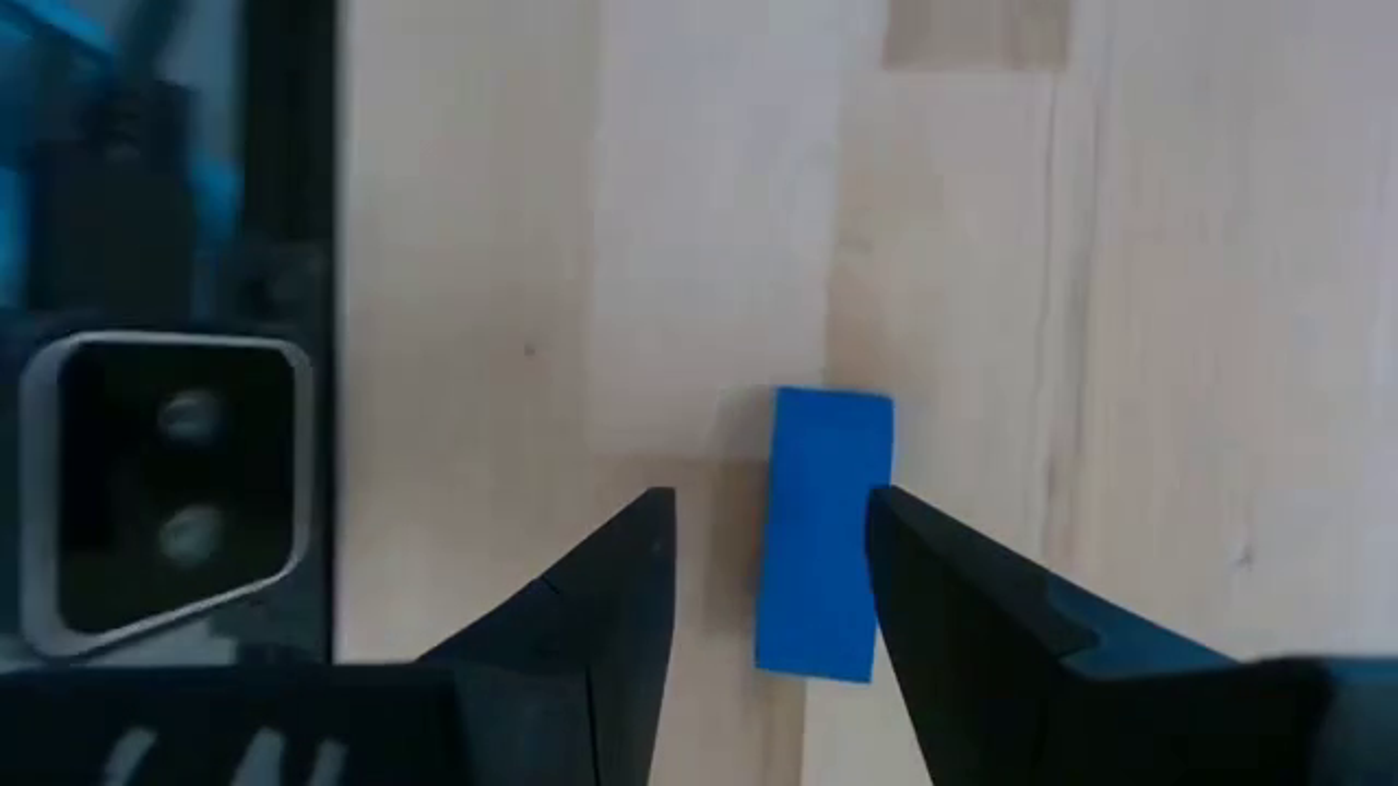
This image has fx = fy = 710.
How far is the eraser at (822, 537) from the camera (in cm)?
12.6
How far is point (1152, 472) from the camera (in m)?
0.122
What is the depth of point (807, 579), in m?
0.127
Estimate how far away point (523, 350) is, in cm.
13.6
